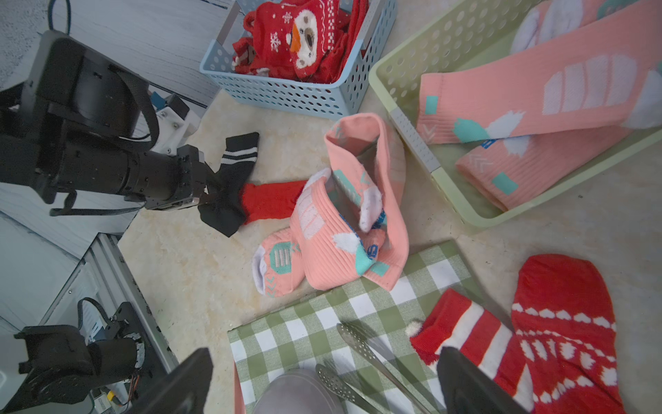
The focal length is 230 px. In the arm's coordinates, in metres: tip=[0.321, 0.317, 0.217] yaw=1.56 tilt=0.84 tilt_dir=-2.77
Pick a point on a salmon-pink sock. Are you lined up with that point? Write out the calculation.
Salmon-pink sock: pixel (584, 81)
Where the gripper would land if lowered straight down: (391, 318)
Offset right in the image: about 0.190 m
Offset up in the image: about 0.197 m
Image right, in the arm's axes = (cos(yaw), sin(yaw)) = (cos(1.56), sin(1.56)) = (0.011, 1.000)
Image up, in the arm's axes = (-sin(yaw), cos(yaw)) = (-1.000, 0.011)
Move = offset right * image right + offset up * image up = 0.190 * (0.011, 1.000) + 0.197 * (-1.000, 0.011) = (-0.195, 0.192) m
Goal = tip + move = (0.321, 0.317) + (-0.195, 0.192) = (0.126, 0.509) m
Distance to move = sqrt((-0.195)^2 + 0.192^2) = 0.274 m
Lined up (within 0.02 m)? 0.274 >= 0.02, so no
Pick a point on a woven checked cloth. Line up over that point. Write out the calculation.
Woven checked cloth: pixel (293, 338)
Where the gripper would land if lowered straight down: (391, 318)
Offset right in the image: about -0.128 m
Offset up in the image: about -0.027 m
Image right, in the arm's axes = (cos(yaw), sin(yaw)) = (cos(1.56), sin(1.56)) = (0.011, 1.000)
Image up, in the arm's axes = (-sin(yaw), cos(yaw)) = (-1.000, 0.011)
Move = offset right * image right + offset up * image up = -0.128 * (0.011, 1.000) + (-0.027) * (-1.000, 0.011) = (0.026, -0.128) m
Goal = tip + move = (0.321, 0.317) + (0.026, -0.128) = (0.347, 0.189) m
Distance to move = sqrt(0.026^2 + (-0.128)^2) = 0.131 m
Lined up already (within 0.02 m)? 0.131 >= 0.02, so no
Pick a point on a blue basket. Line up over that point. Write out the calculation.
Blue basket: pixel (332, 101)
Where the gripper would land if lowered straight down: (391, 318)
Offset right in the image: about -0.054 m
Offset up in the image: about 0.258 m
Image right, in the arm's axes = (cos(yaw), sin(yaw)) = (cos(1.56), sin(1.56)) = (0.011, 1.000)
Image up, in the arm's axes = (-sin(yaw), cos(yaw)) = (-1.000, 0.011)
Move = offset right * image right + offset up * image up = -0.054 * (0.011, 1.000) + 0.258 * (-1.000, 0.011) = (-0.259, -0.051) m
Goal = tip + move = (0.321, 0.317) + (-0.259, -0.051) = (0.062, 0.266) m
Distance to move = sqrt((-0.259)^2 + (-0.051)^2) = 0.264 m
Lined up already (within 0.02 m)? 0.264 >= 0.02, so no
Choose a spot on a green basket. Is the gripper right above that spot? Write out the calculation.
Green basket: pixel (467, 38)
Where the gripper would land if lowered straight down: (391, 318)
Offset right in the image: about 0.115 m
Offset up in the image: about 0.298 m
Image right, in the arm's axes = (cos(yaw), sin(yaw)) = (cos(1.56), sin(1.56)) = (0.011, 1.000)
Image up, in the arm's axes = (-sin(yaw), cos(yaw)) = (-1.000, 0.011)
Move = offset right * image right + offset up * image up = 0.115 * (0.011, 1.000) + 0.298 * (-1.000, 0.011) = (-0.297, 0.118) m
Goal = tip + move = (0.321, 0.317) + (-0.297, 0.118) = (0.024, 0.435) m
Distance to move = sqrt((-0.297)^2 + 0.118^2) = 0.320 m
Lined up (within 0.02 m)? 0.320 >= 0.02, so no
